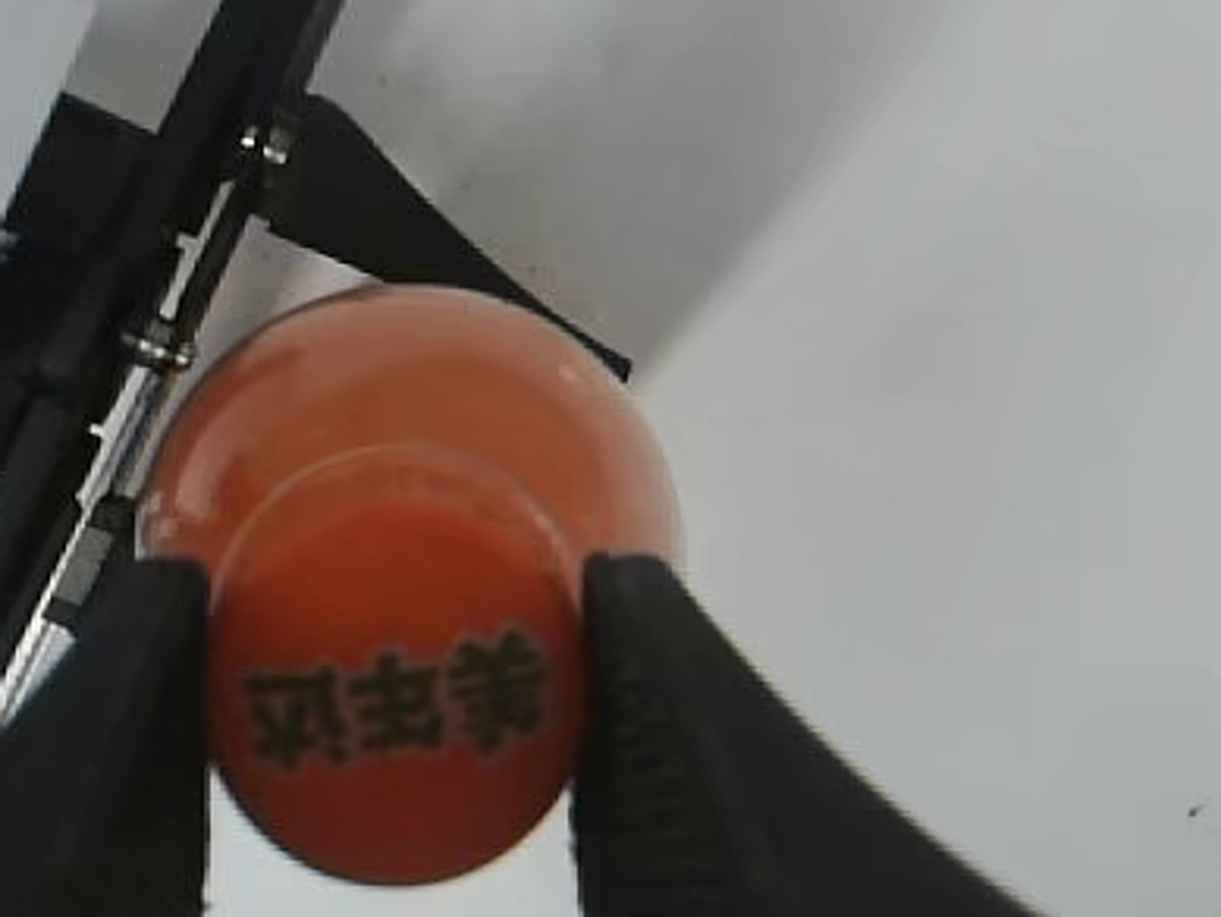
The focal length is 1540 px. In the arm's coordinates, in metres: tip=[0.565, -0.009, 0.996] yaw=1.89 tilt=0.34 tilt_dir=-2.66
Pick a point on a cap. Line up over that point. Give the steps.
Cap: at (393, 714)
Where the gripper would land: (400, 679)
Offset right in the picture ≈ 0.000 m
Offset up in the picture ≈ 0.000 m
Picture right, in the arm's axes = (cos(yaw), sin(yaw)) = (cos(1.89), sin(1.89)) = (-0.314, 0.949)
Picture up, in the arm's axes = (-sin(yaw), cos(yaw)) = (-0.949, -0.314)
Move = offset right * picture right + offset up * picture up = 0.000 * (-0.314, 0.949) + 0.000 * (-0.949, -0.314) = (0.000, 0.000) m
Goal = tip + move = (0.565, -0.009) + (0.000, 0.000) = (0.565, -0.009) m
Length of the move = sqrt(0.000^2 + 0.000^2) = 0.000 m
Lined up before the move (within 0.02 m)? 0.000 < 0.02, so yes
